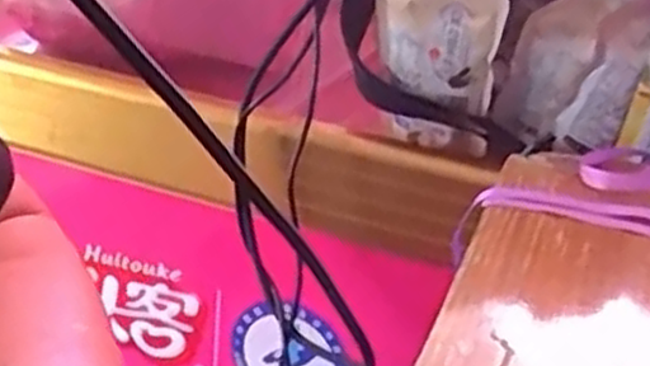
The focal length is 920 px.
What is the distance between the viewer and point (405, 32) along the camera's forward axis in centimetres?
59.0

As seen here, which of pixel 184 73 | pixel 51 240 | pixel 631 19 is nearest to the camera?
pixel 51 240

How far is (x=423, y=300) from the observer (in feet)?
1.869

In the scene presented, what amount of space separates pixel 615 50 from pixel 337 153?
0.614ft

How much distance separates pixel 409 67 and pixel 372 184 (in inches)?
3.12

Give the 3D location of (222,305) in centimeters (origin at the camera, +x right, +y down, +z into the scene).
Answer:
(-7.3, 8.8, 67.4)

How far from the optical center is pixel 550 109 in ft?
1.906

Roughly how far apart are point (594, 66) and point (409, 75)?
117mm

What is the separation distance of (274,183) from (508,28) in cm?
17.8

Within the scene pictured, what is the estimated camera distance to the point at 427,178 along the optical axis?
0.564m

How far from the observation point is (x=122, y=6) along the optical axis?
2.195 feet

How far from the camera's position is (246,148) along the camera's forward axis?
573 millimetres

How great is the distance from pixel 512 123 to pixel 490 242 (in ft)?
0.641

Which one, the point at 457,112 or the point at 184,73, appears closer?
the point at 457,112

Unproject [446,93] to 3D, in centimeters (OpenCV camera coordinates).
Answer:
(7.7, -5.7, 58.2)

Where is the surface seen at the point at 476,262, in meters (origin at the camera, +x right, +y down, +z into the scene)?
(0.067, 0.035, 0.405)

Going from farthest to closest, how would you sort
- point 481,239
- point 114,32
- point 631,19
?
point 631,19 → point 481,239 → point 114,32

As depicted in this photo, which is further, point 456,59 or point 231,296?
point 231,296

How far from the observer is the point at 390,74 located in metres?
0.605

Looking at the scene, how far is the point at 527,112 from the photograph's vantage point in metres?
0.593

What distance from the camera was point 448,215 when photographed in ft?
1.812

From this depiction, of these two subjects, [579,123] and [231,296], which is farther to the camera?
[231,296]

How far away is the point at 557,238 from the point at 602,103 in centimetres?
17.0
